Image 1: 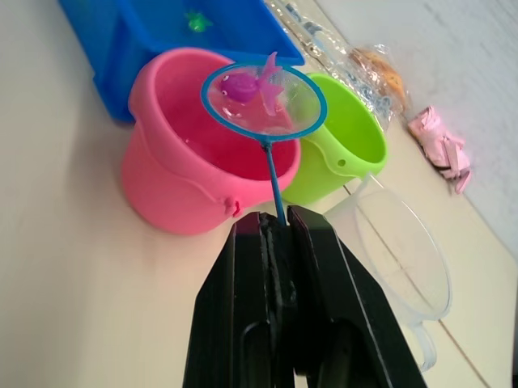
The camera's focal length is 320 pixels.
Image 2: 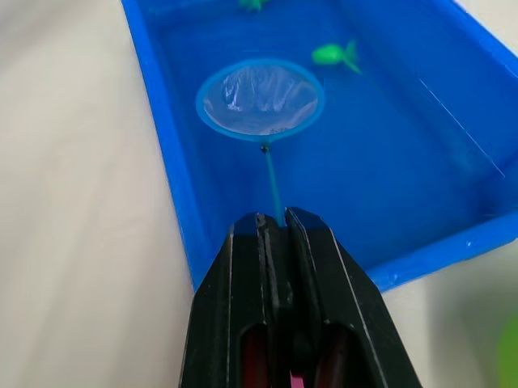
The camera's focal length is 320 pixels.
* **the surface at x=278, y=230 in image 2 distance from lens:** 7.6 centimeters
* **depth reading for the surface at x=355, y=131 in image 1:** 33.2 centimeters
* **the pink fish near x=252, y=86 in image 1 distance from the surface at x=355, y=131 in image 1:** 18.0 centimeters
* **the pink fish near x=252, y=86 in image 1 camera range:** 18.5 centimeters
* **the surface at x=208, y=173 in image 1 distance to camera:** 16.6 centimeters
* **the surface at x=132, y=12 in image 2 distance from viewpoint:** 22.2 centimeters
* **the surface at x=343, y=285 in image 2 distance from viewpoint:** 6.1 centimeters
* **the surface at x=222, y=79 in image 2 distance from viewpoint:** 19.3 centimeters
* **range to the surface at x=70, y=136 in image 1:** 23.0 centimeters
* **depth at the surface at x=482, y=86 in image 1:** 62.0 centimeters
